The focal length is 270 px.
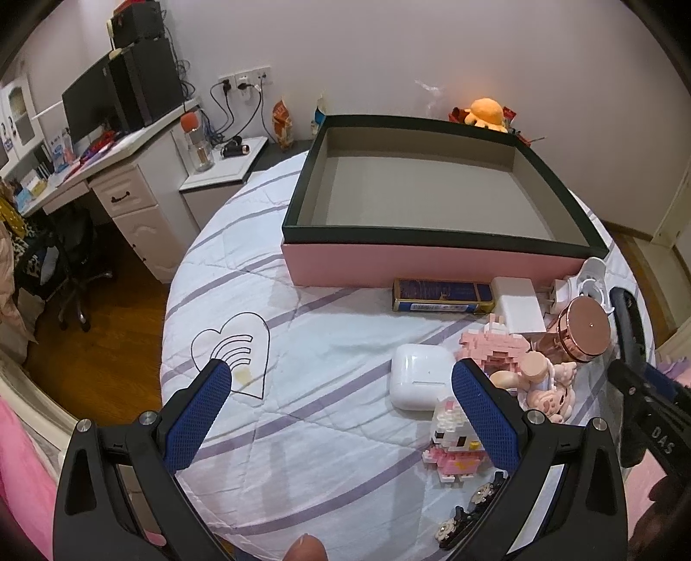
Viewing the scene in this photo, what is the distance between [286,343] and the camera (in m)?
0.179

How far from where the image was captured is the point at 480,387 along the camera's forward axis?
0.270 feet

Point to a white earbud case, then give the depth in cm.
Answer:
[421,381], 14.2 cm

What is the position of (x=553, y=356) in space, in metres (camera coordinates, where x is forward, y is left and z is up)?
(0.138, -0.152, -0.051)

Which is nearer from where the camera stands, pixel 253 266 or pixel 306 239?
pixel 306 239

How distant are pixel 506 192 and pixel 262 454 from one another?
371 millimetres

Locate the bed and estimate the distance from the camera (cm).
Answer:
(302,337), 18.1 cm

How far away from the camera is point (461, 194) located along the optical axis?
0.272 m

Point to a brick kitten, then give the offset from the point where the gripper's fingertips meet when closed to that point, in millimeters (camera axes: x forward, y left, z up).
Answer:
[454,439], offset (-21, -58, -44)

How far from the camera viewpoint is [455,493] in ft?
0.362

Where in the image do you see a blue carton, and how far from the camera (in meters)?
(442,296), 0.183 meters

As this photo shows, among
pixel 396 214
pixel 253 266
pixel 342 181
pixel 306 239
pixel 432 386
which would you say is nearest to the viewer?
pixel 432 386

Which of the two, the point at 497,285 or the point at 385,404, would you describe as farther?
the point at 497,285

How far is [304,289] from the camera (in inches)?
8.15

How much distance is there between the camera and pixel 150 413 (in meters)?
0.063

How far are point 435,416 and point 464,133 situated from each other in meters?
0.349

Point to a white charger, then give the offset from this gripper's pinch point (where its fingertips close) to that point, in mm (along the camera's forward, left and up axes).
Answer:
[521,309], offset (33, -135, 16)

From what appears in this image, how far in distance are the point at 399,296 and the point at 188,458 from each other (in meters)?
0.160

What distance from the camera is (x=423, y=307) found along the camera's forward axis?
186 mm

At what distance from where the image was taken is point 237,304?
199 millimetres

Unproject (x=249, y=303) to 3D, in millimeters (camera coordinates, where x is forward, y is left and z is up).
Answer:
(199, 70, -15)

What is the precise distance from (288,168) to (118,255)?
175.4 cm
